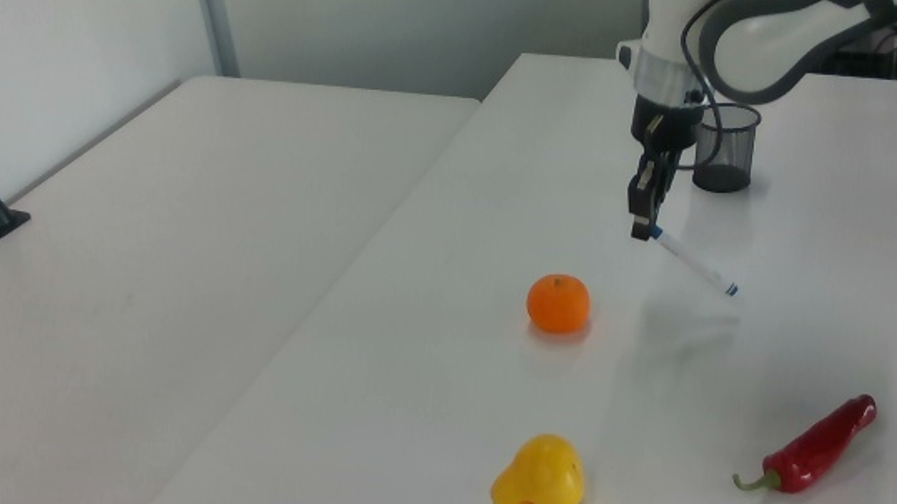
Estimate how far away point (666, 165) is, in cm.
112.7
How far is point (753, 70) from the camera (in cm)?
91.4
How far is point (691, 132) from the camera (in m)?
1.093
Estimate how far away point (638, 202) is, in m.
1.129
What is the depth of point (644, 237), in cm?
118.9
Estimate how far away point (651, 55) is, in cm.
104.5
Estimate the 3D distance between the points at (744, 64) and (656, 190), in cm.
25.3
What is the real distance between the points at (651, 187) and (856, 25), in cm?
28.4
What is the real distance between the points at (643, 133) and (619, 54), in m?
0.100
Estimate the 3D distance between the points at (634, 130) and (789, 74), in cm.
22.7
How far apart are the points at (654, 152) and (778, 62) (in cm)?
21.6
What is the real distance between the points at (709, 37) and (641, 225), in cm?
28.8
